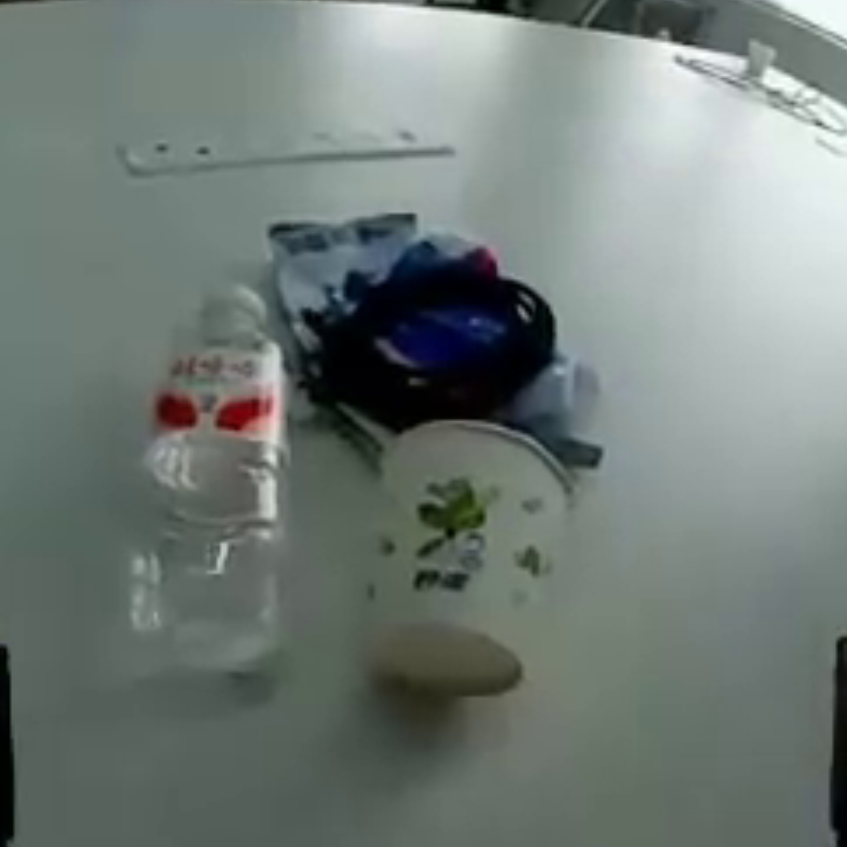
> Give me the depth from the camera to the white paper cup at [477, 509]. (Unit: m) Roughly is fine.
0.25 meters
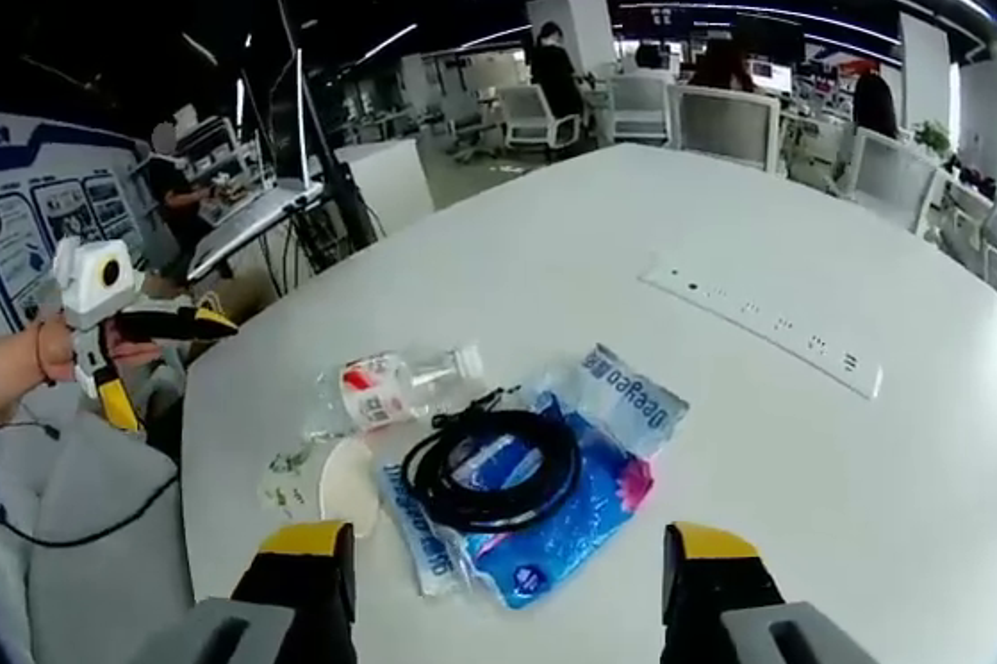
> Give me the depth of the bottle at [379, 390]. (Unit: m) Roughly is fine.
0.28 meters
